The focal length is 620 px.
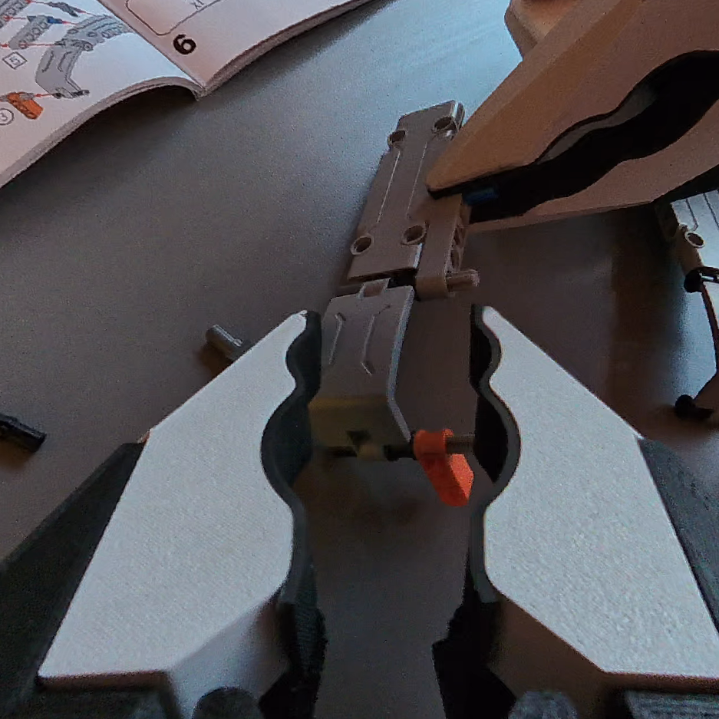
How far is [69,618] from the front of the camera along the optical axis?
7.1 centimetres

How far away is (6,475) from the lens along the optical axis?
0.145m

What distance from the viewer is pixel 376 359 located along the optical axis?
14.0 cm

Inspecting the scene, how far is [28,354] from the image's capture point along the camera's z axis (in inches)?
6.20

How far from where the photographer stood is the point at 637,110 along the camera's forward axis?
0.177 metres

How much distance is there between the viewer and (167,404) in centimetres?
15.9

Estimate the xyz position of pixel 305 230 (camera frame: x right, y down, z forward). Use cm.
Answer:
(-1.5, -3.9, 19.0)

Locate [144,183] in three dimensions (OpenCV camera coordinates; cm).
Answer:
(-6.1, -5.1, 18.6)

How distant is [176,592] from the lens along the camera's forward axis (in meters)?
0.073

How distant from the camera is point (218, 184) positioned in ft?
0.625

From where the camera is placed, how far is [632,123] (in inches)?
6.89

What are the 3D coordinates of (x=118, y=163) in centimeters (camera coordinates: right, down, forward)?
(-6.9, -5.7, 18.6)
